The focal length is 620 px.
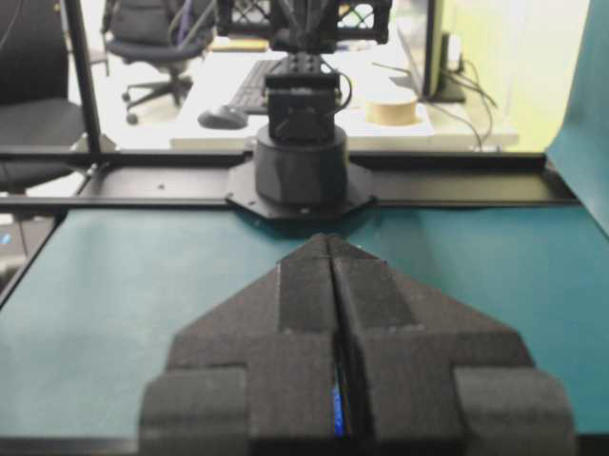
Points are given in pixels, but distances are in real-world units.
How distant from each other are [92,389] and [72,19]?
1.668 feet

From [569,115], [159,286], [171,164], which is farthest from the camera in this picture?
[171,164]

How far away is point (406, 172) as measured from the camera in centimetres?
86.0

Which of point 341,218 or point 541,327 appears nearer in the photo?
point 541,327

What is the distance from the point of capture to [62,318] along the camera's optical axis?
0.577 meters

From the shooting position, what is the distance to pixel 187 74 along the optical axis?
11.076ft

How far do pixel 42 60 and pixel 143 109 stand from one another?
1406 mm

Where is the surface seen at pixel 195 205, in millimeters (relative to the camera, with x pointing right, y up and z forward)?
(-130, 39, 764)

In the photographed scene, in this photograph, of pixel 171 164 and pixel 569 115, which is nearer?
pixel 569 115

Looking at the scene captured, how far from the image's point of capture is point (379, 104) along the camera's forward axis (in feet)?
3.383

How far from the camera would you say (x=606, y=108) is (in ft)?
2.223

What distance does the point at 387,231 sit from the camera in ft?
2.340

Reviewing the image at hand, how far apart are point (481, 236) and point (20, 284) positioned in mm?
498

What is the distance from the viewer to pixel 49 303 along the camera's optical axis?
0.597 meters

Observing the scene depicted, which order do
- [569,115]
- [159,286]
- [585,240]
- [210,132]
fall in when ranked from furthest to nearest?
1. [210,132]
2. [569,115]
3. [585,240]
4. [159,286]

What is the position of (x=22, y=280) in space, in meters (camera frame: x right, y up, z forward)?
(-0.283, -0.045, 0.629)

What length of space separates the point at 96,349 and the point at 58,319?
6.2 cm

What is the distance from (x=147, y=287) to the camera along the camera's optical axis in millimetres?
624

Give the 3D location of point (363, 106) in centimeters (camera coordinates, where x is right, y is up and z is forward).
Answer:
(11.3, 23.7, 112.2)

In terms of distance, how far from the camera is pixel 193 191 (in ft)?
2.679

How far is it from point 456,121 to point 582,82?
0.350 meters

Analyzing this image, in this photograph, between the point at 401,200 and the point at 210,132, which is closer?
the point at 401,200

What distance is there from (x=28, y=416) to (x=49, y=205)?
0.345 meters
